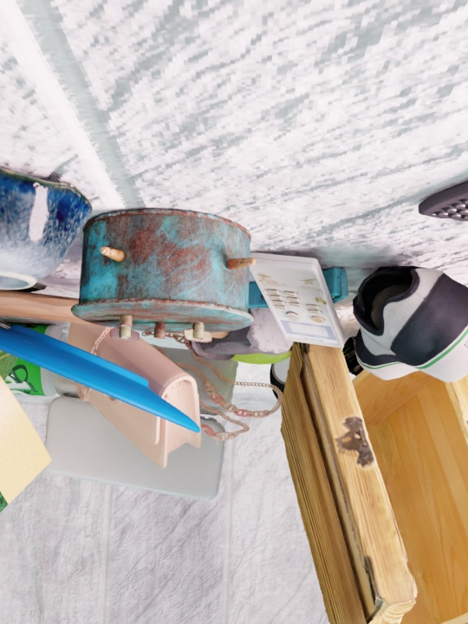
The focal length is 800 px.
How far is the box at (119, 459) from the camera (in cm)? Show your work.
Opposite edges: (45, 432), (222, 467)
Real size across the view ≈ 20.4 cm
Size in pixels = sqrt((222 - 45)^2 + (467 - 432)^2) = 180 px
Depth = focal length * real size / size in pixels = 800 * 20.4 / 180 = 90.7 cm
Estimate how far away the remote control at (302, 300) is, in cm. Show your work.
Opposite edges: (252, 254), (341, 348)
Real size across the view ≈ 10.1 cm
Size in pixels = sqrt((341 - 252)^2 + (348 - 254)^2) = 129 px
Depth = focal length * real size / size in pixels = 800 * 10.1 / 129 = 62.6 cm
